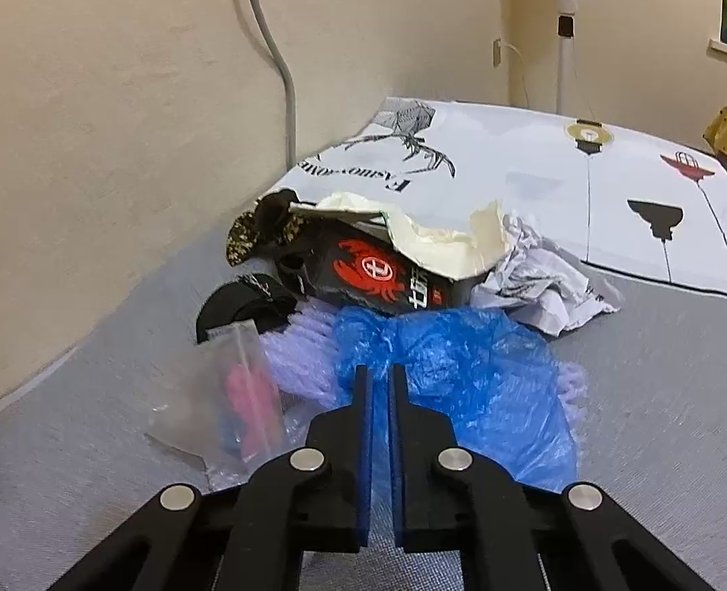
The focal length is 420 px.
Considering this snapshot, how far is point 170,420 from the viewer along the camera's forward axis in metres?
0.17

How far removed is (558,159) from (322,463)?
0.42 metres

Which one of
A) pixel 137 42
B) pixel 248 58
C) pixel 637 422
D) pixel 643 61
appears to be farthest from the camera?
pixel 643 61

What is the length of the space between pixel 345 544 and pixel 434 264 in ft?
0.56

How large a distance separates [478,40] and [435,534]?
1.10 m

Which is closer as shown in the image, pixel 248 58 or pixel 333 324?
pixel 333 324

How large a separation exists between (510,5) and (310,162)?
123.6 cm

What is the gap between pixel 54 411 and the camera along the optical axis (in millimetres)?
191

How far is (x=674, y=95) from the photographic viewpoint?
1032 millimetres

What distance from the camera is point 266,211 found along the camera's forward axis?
268 mm

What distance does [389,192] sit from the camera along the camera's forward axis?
1.169 feet

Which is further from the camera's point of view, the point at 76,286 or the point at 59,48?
the point at 76,286

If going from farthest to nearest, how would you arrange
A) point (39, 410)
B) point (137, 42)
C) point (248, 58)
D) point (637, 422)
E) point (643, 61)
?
point (643, 61) > point (248, 58) > point (137, 42) > point (39, 410) > point (637, 422)

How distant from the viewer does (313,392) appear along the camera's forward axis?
0.534 ft

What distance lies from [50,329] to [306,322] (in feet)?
0.61

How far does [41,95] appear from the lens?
0.569 ft

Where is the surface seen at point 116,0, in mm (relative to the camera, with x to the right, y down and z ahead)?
(-167, -192, 189)

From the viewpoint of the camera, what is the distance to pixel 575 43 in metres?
1.10

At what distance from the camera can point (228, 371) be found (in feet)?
0.49

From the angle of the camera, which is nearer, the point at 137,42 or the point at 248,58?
the point at 137,42

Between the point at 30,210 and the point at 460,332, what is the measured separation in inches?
9.91

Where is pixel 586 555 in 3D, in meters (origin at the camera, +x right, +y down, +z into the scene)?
(0.036, 0.044, 0.052)

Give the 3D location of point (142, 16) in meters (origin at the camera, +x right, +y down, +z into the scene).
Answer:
(-0.156, -0.190, 0.212)
